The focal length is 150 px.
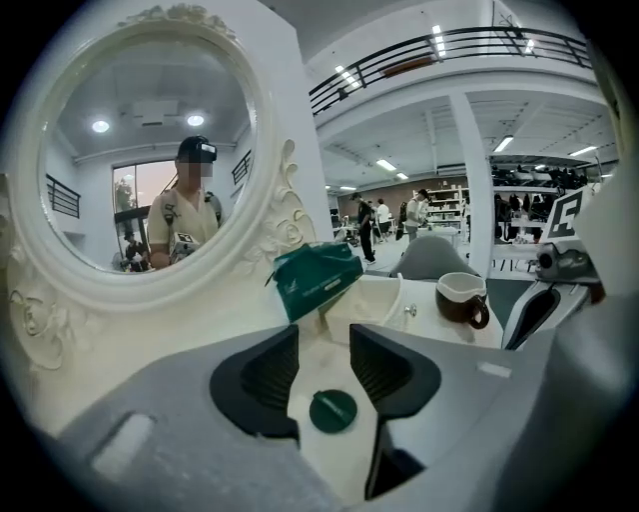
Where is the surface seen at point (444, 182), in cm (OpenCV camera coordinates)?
(368.5, -213.9, 355.4)

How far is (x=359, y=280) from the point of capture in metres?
0.346

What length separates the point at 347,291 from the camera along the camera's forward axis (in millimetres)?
308

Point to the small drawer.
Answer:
[364,306]

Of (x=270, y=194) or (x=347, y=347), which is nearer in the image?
(x=347, y=347)

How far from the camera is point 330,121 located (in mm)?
2047

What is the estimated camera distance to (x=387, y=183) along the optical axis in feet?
13.340

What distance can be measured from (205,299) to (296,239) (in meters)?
0.207

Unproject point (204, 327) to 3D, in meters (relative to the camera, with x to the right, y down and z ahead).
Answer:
(-0.182, 0.114, 0.185)

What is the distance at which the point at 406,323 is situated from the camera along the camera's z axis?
248 mm

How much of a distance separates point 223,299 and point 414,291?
42.2cm

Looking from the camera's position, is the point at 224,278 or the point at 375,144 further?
the point at 375,144

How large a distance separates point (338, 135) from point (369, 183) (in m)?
2.277

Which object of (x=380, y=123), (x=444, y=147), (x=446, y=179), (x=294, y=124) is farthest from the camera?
(x=446, y=179)

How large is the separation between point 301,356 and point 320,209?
1.291ft

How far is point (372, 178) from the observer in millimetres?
3992

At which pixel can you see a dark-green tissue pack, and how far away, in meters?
(318, 280), 0.204 meters

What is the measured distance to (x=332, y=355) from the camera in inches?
8.53

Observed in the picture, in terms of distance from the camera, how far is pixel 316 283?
20.2 cm
